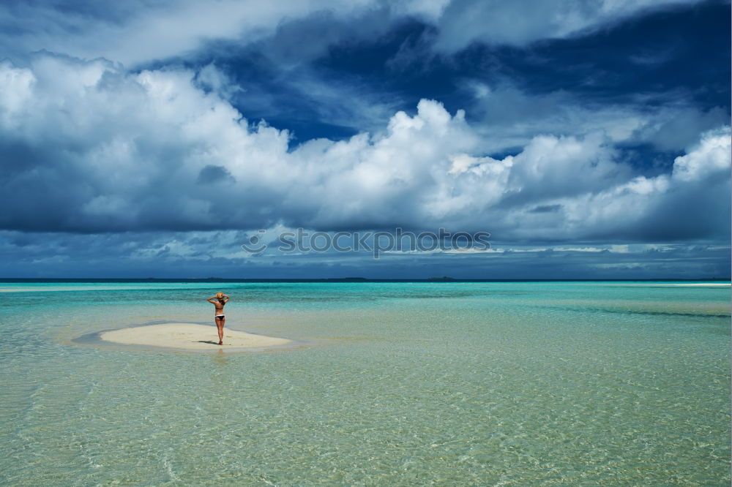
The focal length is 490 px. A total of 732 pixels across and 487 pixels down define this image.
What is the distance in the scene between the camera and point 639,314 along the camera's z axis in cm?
3862

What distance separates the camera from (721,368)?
1634 cm

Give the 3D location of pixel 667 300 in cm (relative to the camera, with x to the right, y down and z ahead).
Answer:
(3649, 694, 5900)

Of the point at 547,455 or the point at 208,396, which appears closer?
the point at 547,455

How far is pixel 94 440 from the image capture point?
9.27 metres

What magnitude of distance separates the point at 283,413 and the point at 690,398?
10.3m

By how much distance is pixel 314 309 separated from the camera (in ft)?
148

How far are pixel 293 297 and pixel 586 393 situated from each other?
60314 mm

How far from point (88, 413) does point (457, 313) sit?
32872mm

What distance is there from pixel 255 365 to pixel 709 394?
44.0 feet

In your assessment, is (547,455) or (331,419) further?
(331,419)

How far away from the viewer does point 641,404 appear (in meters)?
12.0

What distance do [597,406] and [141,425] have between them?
1041cm

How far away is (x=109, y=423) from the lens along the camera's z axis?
1026 cm

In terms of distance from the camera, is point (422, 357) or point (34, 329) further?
point (34, 329)

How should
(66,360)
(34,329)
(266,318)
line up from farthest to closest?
(266,318) → (34,329) → (66,360)

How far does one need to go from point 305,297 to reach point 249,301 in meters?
13.4

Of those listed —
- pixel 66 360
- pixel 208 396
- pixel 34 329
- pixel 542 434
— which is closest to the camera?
pixel 542 434

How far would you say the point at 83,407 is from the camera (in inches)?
449

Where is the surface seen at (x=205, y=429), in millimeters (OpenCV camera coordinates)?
(-3281, 3804, 9969)

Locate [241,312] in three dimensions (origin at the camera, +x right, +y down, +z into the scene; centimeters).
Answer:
(-1044, 582, 4109)

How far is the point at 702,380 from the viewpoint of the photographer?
47.8ft

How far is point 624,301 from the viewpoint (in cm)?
5759
